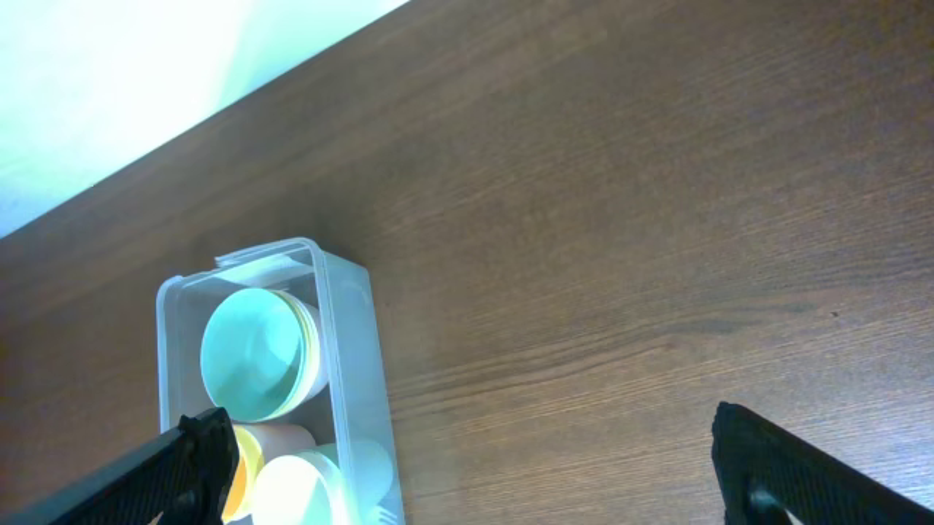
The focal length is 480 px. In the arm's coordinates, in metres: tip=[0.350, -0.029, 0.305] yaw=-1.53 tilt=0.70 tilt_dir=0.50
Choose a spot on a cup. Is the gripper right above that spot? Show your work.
Cup: at (264, 374)
Spot straight below the gripper: (598, 370)
Gap right in the picture ≈ -0.321 m
Gap up in the picture ≈ -0.011 m
Picture right, in the arm's axes = (cos(yaw), sin(yaw)) = (cos(-1.53), sin(-1.53)) = (0.041, -0.999)
Picture up, in the arm's axes = (-sin(yaw), cos(yaw)) = (0.999, 0.041)
Move = gap right * picture right + gap up * picture up = -0.321 * (0.041, -0.999) + (-0.011) * (0.999, 0.041) = (-0.024, 0.320) m
Target = tip + move = (0.350, -0.029) + (-0.024, 0.320) = (0.326, 0.291) m
Distance to move = sqrt((-0.024)^2 + 0.320^2) = 0.321 m
Lined up (within 0.02 m)? 0.321 >= 0.02, so no
